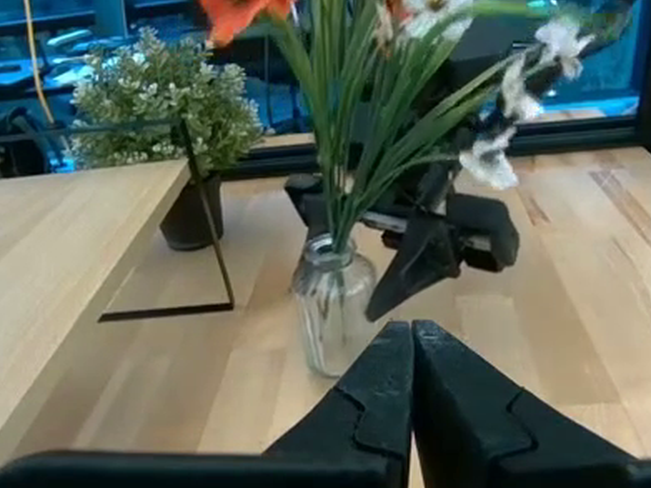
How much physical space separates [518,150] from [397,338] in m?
0.710

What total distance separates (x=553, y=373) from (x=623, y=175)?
0.375 meters

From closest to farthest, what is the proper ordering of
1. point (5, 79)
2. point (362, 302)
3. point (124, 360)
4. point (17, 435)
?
point (17, 435) → point (362, 302) → point (124, 360) → point (5, 79)

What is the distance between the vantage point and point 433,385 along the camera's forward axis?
7.9cm

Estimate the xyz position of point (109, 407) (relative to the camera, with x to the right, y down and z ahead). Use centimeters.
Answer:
(-16.7, 12.6, 41.9)

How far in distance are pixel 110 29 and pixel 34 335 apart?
337.1 cm

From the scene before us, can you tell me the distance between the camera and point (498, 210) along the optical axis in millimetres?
360

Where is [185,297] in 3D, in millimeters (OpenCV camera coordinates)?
(-139, 53, 540)

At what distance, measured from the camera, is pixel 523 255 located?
524mm

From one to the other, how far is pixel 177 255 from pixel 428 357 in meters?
0.562

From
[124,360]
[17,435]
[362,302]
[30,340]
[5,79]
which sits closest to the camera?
[17,435]

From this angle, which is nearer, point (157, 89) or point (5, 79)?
point (157, 89)

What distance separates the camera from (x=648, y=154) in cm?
69.2

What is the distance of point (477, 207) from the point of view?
363 millimetres

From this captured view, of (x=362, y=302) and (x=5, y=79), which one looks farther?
(x=5, y=79)

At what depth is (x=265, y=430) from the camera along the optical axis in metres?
0.378

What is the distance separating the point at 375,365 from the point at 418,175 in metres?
0.328

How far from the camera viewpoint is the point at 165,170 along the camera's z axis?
16.43 inches

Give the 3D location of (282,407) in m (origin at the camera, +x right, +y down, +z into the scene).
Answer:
(-0.031, 0.120, 0.395)

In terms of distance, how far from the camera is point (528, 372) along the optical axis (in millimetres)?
391

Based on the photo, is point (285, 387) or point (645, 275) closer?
point (285, 387)

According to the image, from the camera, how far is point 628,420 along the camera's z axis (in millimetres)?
341

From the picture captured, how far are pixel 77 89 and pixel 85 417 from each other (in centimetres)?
30.7
